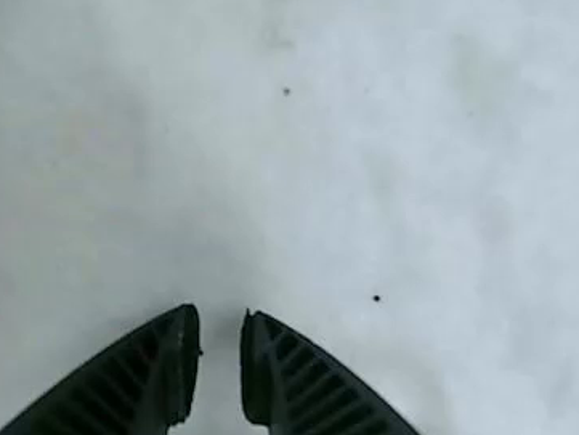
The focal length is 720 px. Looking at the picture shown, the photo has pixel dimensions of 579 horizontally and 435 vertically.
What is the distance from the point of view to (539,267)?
5.96 inches

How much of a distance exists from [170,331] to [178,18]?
0.057m

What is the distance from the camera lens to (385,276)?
0.149 meters

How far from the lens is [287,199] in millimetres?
144

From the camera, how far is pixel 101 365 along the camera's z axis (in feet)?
0.375

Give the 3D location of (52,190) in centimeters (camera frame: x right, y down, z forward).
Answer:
(-4.6, -0.5, 14.0)

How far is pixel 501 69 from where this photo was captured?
141 millimetres

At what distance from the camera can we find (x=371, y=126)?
0.465 feet

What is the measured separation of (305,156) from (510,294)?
0.052m

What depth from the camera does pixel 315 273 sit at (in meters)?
0.148

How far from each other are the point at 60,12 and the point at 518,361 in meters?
0.116

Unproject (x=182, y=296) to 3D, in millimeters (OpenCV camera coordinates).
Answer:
(-22, 16, 147)

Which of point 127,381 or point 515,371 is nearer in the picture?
point 127,381

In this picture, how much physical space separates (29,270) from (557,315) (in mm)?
109

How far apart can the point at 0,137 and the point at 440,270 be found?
0.091 metres

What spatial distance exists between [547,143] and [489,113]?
0.52 inches

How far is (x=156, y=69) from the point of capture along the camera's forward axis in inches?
5.36

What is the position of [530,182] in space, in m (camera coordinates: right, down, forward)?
(0.047, -0.007, 0.147)

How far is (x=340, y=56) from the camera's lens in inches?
5.44
